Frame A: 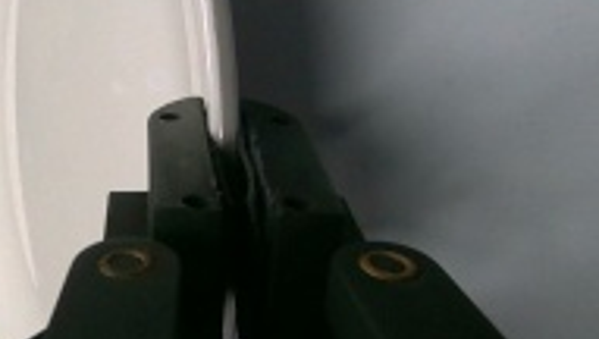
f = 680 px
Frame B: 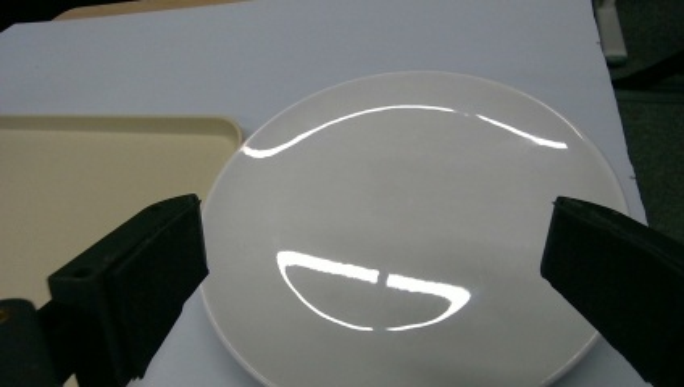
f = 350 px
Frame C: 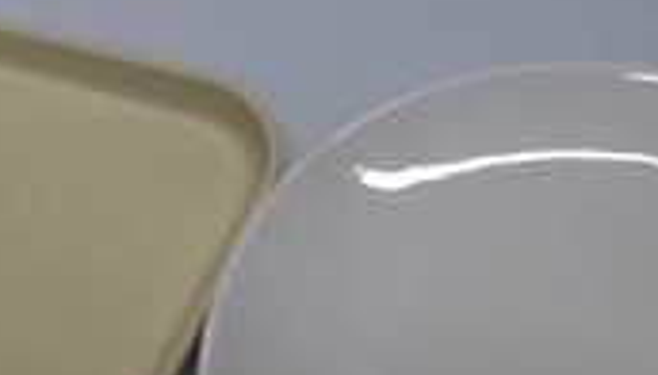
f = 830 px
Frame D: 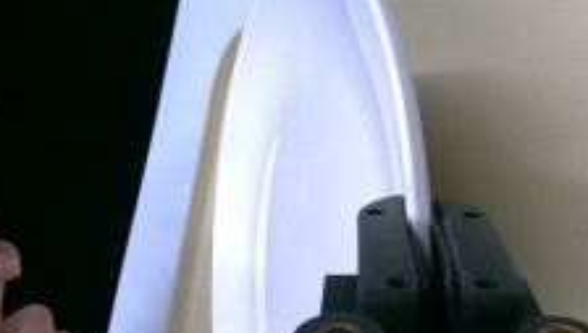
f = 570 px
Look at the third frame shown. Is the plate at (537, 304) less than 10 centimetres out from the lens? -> No
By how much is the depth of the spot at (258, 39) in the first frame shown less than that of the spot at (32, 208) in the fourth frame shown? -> 103.0 centimetres
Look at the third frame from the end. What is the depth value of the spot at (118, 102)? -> 33.2 centimetres
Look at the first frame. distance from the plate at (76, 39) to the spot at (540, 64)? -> 13.6 centimetres
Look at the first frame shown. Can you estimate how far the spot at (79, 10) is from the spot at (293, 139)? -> 12.1 centimetres
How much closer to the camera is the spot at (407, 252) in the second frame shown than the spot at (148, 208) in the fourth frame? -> 35.5 centimetres
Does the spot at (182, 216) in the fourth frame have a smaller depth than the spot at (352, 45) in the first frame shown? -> No
